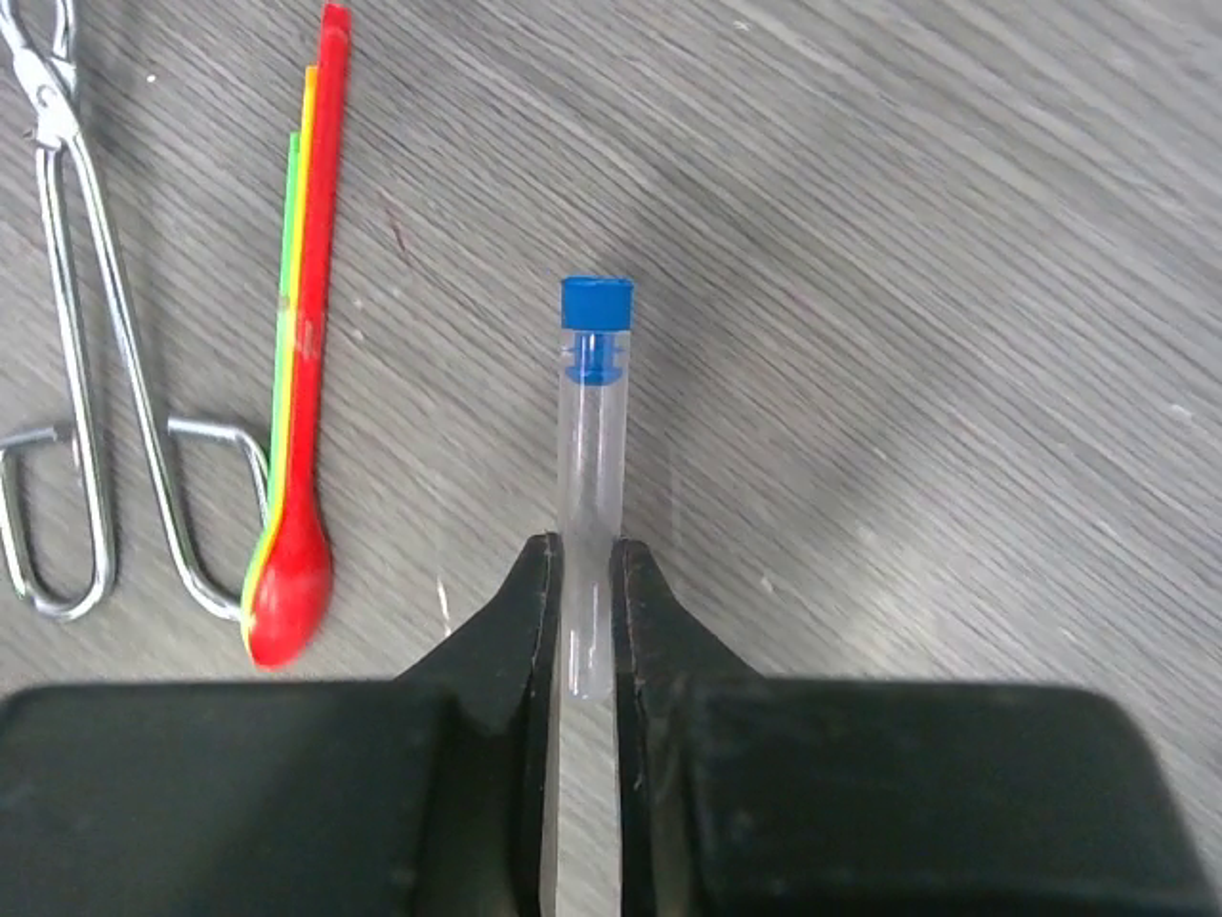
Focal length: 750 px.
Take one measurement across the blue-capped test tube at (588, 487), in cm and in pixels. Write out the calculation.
Real size ≈ 1.2 cm
Edge pixels: (559, 487), (620, 488)
Apparent size = sqrt((620 - 559)^2 + (488 - 487)^2) = 61 px
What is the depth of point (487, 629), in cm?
9.6
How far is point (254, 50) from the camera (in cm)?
15.9
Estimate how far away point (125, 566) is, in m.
0.185
